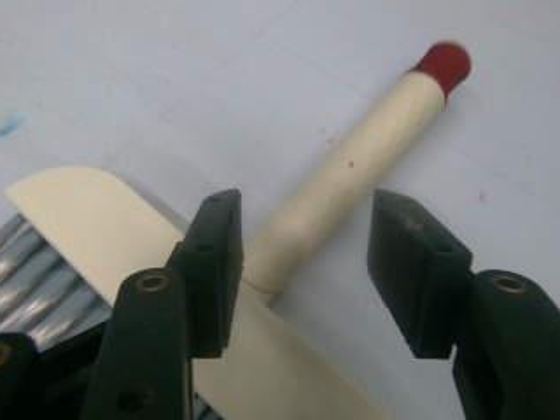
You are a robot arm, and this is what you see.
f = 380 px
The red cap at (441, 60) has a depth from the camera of 18.1 cm.
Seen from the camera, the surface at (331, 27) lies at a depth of 21.0 cm.
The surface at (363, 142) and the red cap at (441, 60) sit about 6.0 cm from each other.
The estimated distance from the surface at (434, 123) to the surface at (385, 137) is 3.6 cm.
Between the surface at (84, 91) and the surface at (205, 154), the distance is 6.7 cm.
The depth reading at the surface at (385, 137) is 16.8 cm.
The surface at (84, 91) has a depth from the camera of 17.6 cm.
